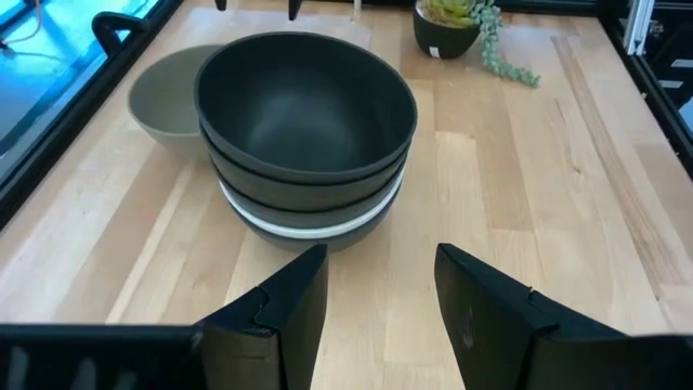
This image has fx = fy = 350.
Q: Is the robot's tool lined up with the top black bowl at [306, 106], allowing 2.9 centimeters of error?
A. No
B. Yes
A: A.
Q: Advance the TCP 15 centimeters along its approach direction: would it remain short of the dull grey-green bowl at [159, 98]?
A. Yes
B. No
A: A.
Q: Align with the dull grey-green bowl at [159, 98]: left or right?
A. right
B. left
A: B.
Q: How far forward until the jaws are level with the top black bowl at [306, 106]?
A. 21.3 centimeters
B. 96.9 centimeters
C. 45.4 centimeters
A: A.
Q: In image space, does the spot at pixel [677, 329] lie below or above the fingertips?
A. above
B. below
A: B.
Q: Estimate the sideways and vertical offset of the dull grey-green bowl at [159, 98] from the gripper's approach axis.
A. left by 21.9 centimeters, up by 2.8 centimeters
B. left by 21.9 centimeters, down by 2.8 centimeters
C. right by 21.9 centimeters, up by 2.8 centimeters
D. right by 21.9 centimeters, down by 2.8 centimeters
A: A.
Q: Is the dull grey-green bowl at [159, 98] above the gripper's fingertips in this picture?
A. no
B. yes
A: B.
